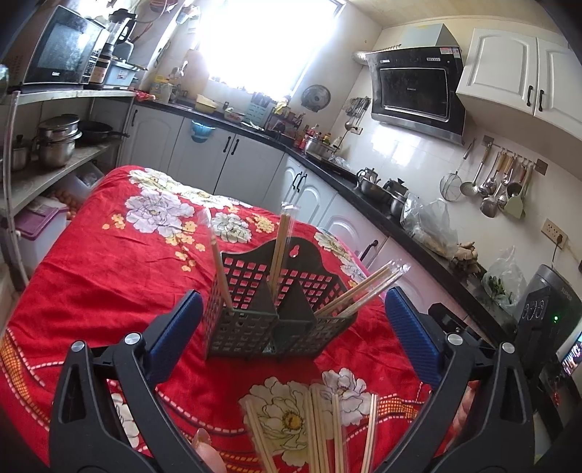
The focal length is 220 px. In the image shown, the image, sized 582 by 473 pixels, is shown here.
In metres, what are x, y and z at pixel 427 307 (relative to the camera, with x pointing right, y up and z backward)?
(0.399, -0.219, -0.538)

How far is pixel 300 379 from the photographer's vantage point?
266 mm

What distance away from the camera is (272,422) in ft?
0.622

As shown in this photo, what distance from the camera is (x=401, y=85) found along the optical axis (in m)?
1.175

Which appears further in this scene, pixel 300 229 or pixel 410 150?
pixel 410 150

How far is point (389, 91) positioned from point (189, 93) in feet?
5.519

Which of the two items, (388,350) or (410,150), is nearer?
(388,350)

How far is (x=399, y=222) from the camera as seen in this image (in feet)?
2.503

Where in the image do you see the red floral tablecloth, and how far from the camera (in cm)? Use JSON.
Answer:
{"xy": [109, 262], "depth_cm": 26.2}

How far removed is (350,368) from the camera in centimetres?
31.7

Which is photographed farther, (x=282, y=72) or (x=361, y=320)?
(x=282, y=72)

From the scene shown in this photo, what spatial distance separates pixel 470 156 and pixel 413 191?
1.481ft

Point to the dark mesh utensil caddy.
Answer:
(276, 309)

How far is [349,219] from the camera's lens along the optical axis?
0.928 meters

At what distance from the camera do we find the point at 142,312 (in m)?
0.237

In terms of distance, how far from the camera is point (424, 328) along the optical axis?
0.075m

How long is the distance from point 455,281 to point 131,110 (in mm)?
1946

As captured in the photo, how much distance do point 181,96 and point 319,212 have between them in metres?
1.636

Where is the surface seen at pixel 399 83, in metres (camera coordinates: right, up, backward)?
(0.766, 1.045, -1.185)
